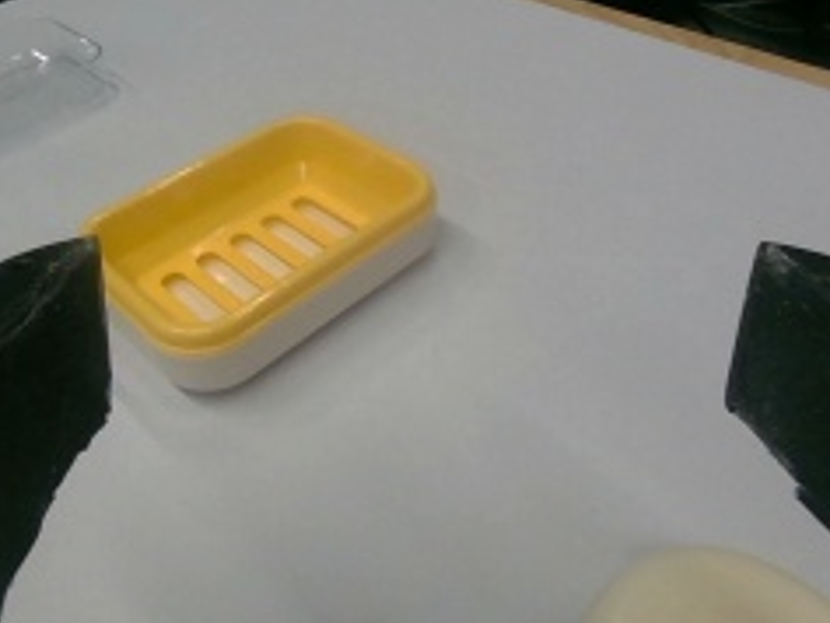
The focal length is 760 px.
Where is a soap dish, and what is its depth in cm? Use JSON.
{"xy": [267, 236], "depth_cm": 32.8}
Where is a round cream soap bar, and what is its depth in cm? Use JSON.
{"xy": [705, 607], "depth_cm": 18.2}
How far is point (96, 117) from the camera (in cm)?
44.4
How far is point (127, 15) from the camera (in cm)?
55.8
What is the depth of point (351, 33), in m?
0.510
